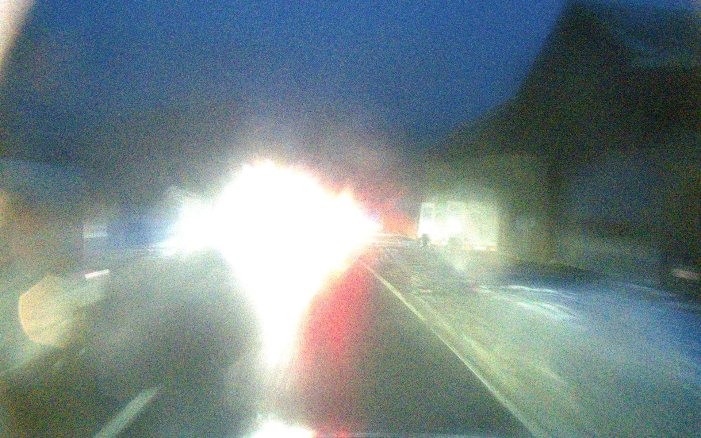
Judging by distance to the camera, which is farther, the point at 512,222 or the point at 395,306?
the point at 512,222

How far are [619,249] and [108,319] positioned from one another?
17118 mm

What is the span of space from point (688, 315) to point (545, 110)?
602 inches

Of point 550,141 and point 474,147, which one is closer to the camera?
point 550,141

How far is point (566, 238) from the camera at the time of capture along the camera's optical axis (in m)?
22.6

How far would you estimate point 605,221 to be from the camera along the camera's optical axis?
19907mm

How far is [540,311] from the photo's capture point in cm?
889

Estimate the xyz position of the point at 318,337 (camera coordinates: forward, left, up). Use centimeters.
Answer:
(744, 47, -146)

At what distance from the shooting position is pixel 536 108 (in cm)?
2397

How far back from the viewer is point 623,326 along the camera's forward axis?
294 inches

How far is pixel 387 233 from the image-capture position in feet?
161

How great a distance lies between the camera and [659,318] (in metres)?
8.54

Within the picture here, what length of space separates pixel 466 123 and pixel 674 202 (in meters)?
15.1

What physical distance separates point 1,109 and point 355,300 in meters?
20.3

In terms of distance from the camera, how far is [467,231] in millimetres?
25868

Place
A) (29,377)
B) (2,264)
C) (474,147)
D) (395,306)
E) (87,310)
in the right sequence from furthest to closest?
(474,147)
(395,306)
(87,310)
(29,377)
(2,264)

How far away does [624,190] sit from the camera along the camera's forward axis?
19.0m

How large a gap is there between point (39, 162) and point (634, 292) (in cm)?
1107

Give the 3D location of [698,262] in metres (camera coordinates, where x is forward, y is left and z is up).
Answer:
(11.76, -6.82, -0.90)

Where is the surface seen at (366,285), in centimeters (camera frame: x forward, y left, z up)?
(1309, -22, -148)

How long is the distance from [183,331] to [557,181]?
60.2 ft

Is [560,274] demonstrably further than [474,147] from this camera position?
No

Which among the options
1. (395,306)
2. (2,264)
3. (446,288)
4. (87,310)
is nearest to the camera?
(2,264)
